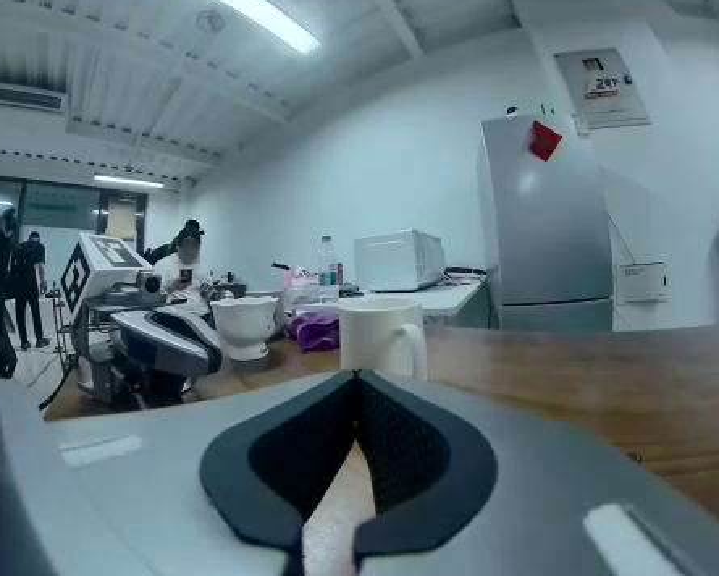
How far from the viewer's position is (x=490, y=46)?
1.201 metres

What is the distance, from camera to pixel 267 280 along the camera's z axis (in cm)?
263.2

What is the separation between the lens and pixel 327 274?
2.494 feet

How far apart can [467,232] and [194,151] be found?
3.828 meters

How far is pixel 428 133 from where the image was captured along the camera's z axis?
61.34 inches

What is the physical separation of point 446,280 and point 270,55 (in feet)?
7.826

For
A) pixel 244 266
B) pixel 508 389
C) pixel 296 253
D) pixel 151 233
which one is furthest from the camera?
pixel 151 233

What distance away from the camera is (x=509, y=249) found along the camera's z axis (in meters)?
0.873

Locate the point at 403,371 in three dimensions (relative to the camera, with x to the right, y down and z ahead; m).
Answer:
(0.036, 0.070, 0.200)

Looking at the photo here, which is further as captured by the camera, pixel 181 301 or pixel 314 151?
pixel 314 151

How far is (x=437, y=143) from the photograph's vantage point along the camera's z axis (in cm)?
153.5

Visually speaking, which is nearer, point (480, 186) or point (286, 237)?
point (480, 186)

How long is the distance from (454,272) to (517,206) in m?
0.640

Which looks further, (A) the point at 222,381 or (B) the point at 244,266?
(B) the point at 244,266

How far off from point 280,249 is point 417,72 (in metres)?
2.130

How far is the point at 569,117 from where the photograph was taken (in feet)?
2.263

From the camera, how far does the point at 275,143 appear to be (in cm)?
246.4

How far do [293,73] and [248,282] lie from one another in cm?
235.4

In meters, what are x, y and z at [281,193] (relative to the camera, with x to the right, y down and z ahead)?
(-0.835, -0.999, 2.423)

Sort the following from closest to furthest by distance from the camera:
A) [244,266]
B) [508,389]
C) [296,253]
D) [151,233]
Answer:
[508,389], [296,253], [244,266], [151,233]

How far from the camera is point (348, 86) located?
1.920 metres

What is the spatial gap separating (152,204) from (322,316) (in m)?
4.904

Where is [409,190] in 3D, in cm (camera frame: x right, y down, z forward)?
(37.0, -71.5, 168.3)
